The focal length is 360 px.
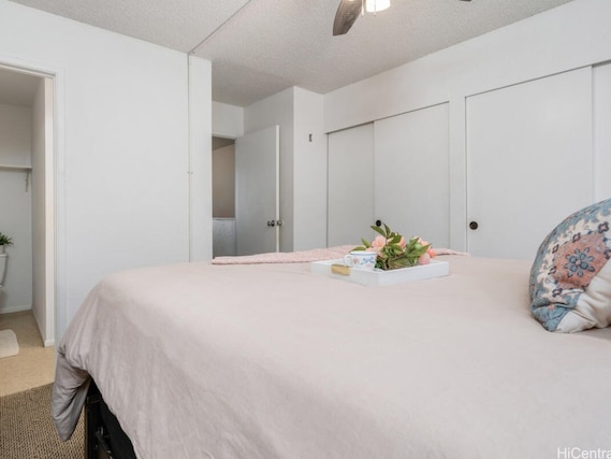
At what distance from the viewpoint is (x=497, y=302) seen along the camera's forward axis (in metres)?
0.81

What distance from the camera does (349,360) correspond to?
51 centimetres

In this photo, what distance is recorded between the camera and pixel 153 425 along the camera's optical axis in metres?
0.71

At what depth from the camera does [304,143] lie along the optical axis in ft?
11.9

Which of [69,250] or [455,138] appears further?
[455,138]

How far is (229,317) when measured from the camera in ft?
2.41

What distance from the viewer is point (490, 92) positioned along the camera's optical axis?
2547 millimetres

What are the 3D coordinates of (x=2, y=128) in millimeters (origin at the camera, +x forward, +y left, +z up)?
(3526, 3013, 1004)

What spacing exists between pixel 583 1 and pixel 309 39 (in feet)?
5.53

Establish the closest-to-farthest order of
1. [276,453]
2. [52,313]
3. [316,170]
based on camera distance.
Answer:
[276,453]
[52,313]
[316,170]

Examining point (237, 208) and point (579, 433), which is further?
point (237, 208)

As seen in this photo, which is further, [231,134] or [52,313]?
[231,134]

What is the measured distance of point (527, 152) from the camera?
239cm

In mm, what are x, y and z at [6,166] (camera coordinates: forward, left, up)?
(3417, 2878, 610)

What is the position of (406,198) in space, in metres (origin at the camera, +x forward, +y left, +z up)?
(3.09, -0.87, 0.27)

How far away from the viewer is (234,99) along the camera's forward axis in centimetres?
383

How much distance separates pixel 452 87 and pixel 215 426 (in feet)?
9.37

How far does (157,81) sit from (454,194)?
2411 mm

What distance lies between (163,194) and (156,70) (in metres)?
0.93

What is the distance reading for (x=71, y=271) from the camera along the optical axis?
2.32 m

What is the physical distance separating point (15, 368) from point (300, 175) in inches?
105

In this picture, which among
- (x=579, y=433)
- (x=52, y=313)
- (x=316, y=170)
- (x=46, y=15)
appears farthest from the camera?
(x=316, y=170)

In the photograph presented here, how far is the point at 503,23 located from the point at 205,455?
2920 mm
